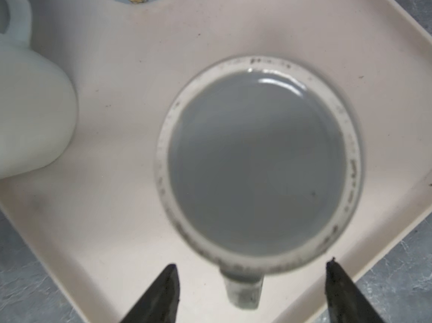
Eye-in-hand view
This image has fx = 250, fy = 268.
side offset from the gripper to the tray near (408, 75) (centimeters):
right by 9.6
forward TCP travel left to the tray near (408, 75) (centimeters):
9.2
